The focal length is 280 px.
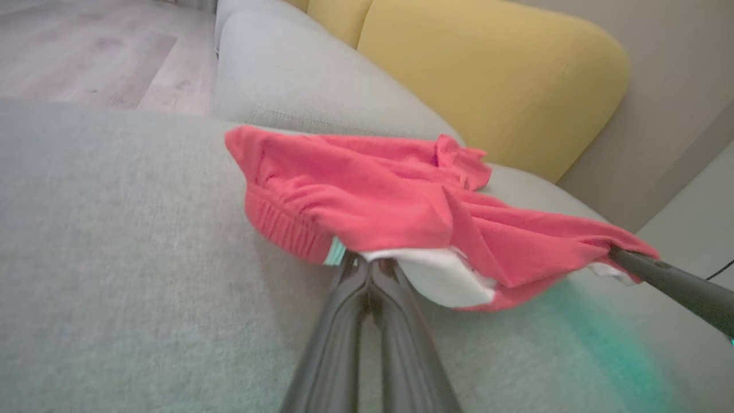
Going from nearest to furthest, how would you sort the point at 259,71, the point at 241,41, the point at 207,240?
the point at 207,240, the point at 259,71, the point at 241,41

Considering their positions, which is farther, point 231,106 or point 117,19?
point 117,19

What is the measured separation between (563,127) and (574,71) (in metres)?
0.131

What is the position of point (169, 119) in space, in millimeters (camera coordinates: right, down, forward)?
(-186, -94, 260)

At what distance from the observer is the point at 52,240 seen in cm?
12.5

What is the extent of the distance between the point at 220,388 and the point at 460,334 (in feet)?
0.413

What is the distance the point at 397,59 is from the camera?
1.098 meters

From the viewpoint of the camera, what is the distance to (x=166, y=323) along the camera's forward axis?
0.116 m

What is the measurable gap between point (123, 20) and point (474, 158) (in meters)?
2.404

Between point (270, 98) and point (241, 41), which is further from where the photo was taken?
point (241, 41)

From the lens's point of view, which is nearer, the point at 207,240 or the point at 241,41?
the point at 207,240

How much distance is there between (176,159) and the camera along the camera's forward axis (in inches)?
8.02

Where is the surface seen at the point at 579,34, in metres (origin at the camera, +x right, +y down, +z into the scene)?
(0.455, -0.394, 0.576)

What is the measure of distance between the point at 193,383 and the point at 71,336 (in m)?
0.050

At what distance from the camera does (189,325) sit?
0.391 feet

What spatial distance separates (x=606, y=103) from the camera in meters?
0.660

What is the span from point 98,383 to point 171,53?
1896 millimetres

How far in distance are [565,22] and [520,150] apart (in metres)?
0.291

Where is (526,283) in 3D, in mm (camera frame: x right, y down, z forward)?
(96, 39, 167)

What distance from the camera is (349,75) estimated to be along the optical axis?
689 mm

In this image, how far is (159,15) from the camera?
1.998m

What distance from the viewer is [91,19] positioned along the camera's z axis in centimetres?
147.9

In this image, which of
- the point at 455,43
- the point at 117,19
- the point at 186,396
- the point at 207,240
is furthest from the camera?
the point at 117,19
